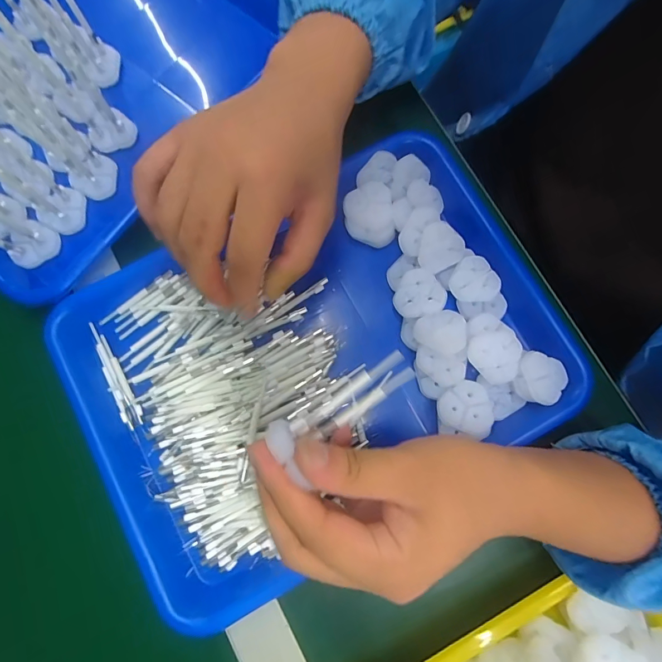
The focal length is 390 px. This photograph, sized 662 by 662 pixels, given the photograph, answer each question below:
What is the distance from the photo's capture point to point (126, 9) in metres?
0.364

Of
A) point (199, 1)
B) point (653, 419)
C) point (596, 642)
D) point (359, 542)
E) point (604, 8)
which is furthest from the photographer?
point (199, 1)

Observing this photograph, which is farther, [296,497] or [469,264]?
[469,264]

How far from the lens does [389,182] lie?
31.4cm

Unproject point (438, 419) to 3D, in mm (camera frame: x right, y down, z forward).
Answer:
(79, 65, 288)

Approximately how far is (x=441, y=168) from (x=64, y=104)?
32.2 centimetres

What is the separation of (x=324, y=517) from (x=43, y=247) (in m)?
0.298

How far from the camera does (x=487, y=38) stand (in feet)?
1.018

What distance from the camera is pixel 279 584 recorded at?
25.4 cm

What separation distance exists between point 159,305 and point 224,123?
0.148 metres

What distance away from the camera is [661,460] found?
8.61 inches

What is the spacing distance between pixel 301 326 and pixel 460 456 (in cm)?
15.3

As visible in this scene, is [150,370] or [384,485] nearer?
[384,485]

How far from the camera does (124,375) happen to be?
0.291 metres

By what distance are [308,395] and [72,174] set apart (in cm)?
25.7

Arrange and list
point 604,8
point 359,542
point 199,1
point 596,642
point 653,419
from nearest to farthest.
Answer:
point 359,542
point 604,8
point 596,642
point 653,419
point 199,1

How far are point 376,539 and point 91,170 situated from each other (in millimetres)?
339

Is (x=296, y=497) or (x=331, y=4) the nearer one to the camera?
(x=296, y=497)

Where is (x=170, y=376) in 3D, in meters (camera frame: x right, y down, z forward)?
(-0.121, 0.035, 0.295)

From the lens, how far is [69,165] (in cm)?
30.6

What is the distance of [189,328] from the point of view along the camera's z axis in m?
0.302

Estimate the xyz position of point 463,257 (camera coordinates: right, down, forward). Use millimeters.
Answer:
(102, -56, 300)

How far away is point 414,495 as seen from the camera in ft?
0.595
